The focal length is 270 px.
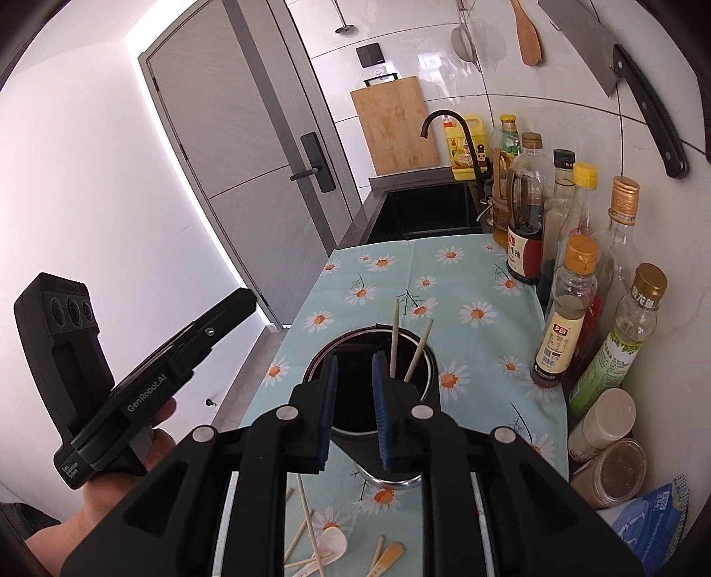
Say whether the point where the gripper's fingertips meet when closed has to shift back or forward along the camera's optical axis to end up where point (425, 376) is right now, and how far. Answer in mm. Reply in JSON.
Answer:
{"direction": "forward", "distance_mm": 68}

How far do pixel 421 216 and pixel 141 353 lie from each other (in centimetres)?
147.5

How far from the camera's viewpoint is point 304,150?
3.467 ft

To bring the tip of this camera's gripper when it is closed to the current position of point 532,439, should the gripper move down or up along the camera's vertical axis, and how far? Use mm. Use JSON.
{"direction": "down", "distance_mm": 134}

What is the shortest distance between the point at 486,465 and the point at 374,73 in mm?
1099

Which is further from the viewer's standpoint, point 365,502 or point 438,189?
point 438,189

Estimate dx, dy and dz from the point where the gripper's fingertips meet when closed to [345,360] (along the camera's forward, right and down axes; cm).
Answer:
(11.6, -0.7, 2.4)

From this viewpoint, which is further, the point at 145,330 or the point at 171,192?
the point at 171,192

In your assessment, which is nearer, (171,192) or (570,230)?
(570,230)

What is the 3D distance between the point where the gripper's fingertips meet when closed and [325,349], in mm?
112

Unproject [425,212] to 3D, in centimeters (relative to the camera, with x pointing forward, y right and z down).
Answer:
(100.0, 28.3, -31.8)

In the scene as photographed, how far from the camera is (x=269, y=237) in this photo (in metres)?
1.439

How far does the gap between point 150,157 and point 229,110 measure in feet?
1.819

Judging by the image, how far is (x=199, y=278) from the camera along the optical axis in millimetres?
1440

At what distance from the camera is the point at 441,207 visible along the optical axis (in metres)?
0.965

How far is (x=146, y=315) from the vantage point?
111.0 centimetres

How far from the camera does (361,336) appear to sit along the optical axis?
24.3 centimetres

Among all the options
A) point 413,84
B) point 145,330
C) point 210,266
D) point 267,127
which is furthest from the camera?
point 210,266

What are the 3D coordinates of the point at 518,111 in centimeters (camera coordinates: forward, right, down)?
(48.4, 42.9, -47.4)

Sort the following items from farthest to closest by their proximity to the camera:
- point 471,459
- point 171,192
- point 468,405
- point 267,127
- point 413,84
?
1. point 171,192
2. point 267,127
3. point 413,84
4. point 468,405
5. point 471,459

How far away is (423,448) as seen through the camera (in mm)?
68

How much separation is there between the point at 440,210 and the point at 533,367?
0.810 m

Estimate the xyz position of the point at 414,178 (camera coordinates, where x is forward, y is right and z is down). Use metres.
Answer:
(0.980, 0.244, -0.454)

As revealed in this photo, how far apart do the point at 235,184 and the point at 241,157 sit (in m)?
0.164

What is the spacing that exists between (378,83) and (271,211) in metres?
0.827

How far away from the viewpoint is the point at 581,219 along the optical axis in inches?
8.73

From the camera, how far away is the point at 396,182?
1.012 metres
